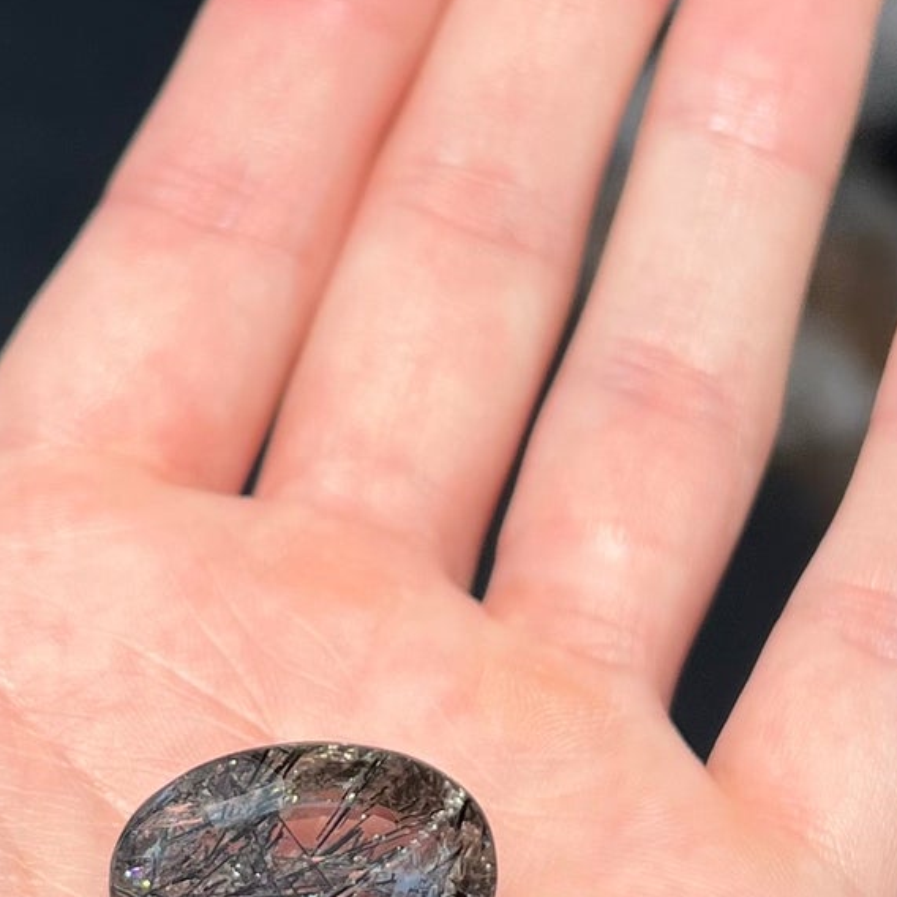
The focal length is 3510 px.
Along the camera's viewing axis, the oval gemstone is 276 mm out.
